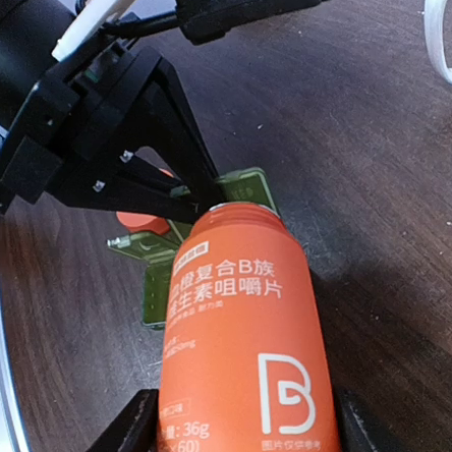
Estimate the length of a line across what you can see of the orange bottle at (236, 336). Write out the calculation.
Real size ~ 4.5 cm
Edges: (165, 336), (321, 336)
Apparent size = 321 - 165 = 156 px
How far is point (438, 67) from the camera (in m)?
0.189
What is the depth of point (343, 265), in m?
0.188
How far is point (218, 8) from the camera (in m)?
0.095
